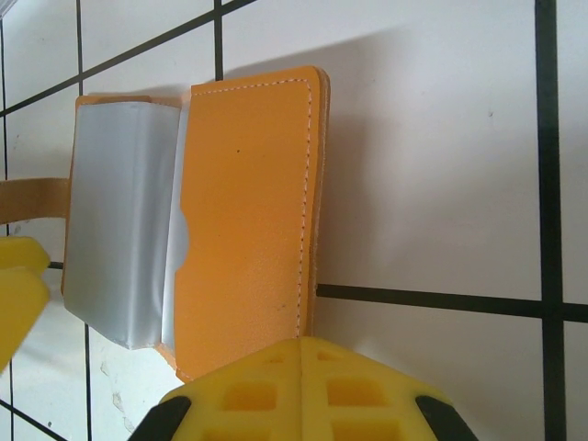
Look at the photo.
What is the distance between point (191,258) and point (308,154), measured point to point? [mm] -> Roughly 54mm.
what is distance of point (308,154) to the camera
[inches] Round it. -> 4in.
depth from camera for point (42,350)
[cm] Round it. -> It's roughly 22cm from the lens.
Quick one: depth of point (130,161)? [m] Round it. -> Depth: 0.13m.
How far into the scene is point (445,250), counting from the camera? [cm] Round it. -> Its depth is about 9cm.
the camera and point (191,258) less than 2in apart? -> nope
